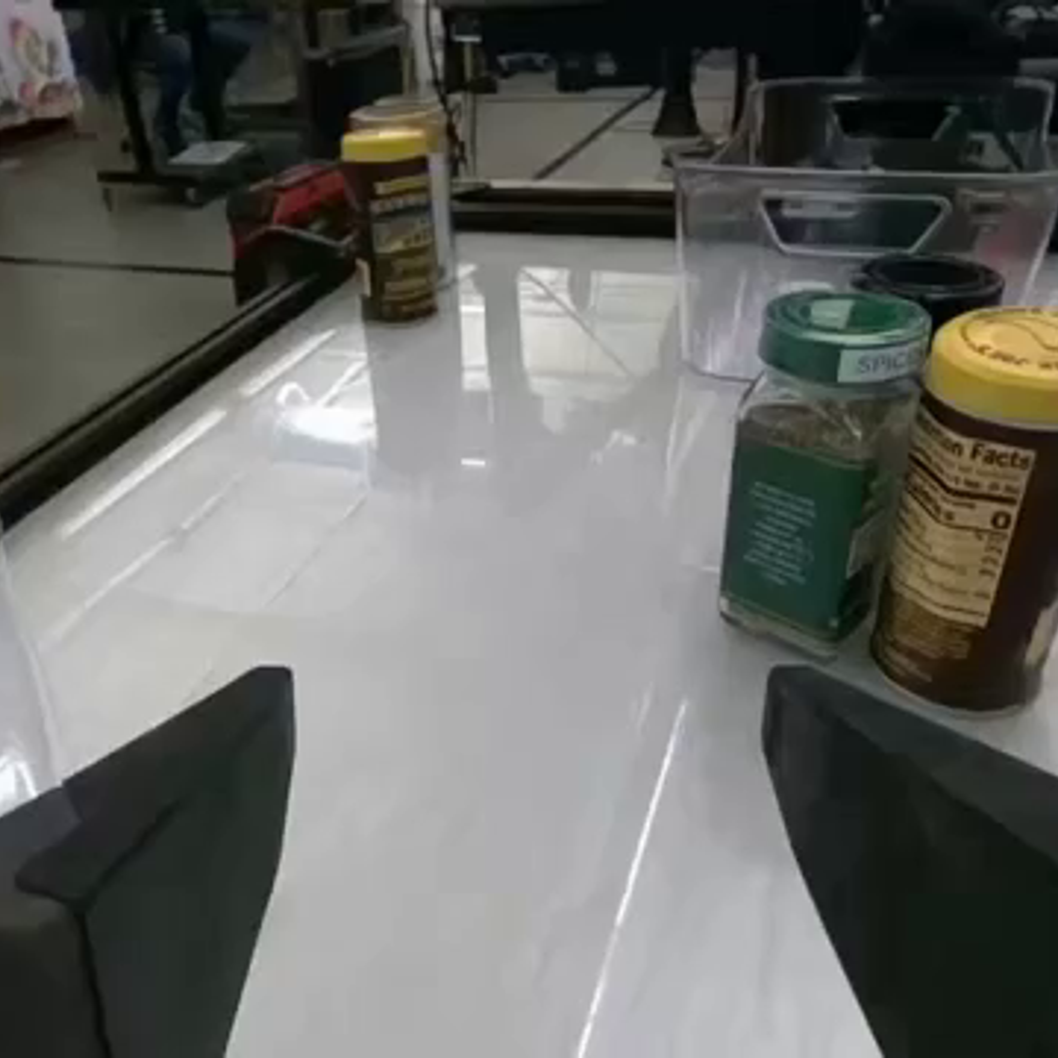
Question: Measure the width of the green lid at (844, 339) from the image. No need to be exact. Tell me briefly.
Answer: I'd estimate 4 cm.

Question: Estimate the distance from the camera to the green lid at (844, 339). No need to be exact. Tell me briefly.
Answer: The camera is 25 cm from the green lid at (844, 339).

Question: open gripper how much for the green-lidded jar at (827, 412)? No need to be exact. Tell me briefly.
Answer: Probably around 5 cm.

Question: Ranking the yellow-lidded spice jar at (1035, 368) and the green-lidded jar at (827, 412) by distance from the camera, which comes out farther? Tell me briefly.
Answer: The green-lidded jar is further.

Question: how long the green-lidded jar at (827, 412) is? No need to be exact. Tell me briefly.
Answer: About 11 cm, I think.

